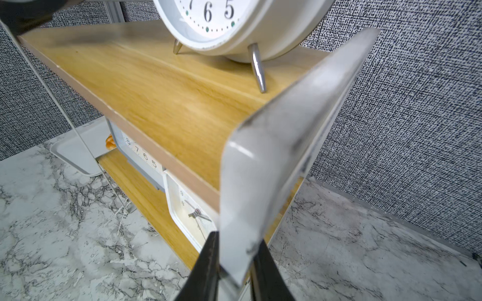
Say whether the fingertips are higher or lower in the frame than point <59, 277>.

In the frame, the fingertips appear higher than point <59, 277>.

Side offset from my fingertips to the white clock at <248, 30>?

The TCP must translate sideways to align with the white clock at <248, 30>, by 0.006 metres right.

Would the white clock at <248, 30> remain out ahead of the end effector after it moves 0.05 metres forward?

No.

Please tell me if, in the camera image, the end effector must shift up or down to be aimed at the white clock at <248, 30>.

As shown by the wrist cam, the gripper reaches the white clock at <248, 30> in aim by moving up.

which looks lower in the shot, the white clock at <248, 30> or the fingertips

In the shot, the fingertips appear lower than the white clock at <248, 30>.

